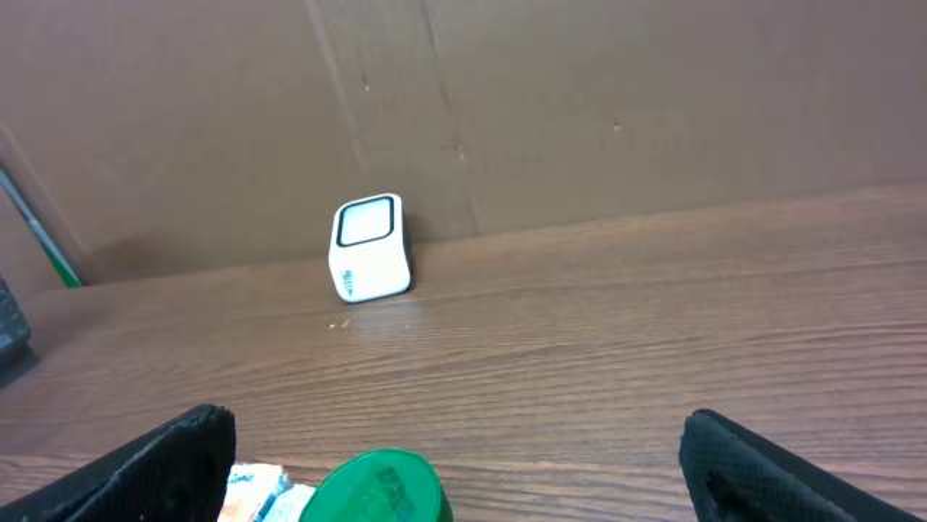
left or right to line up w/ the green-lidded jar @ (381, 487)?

left

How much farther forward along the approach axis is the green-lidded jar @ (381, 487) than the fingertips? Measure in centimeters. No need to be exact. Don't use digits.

seven centimetres

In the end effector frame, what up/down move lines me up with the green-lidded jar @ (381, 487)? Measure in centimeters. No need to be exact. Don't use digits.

down ten centimetres

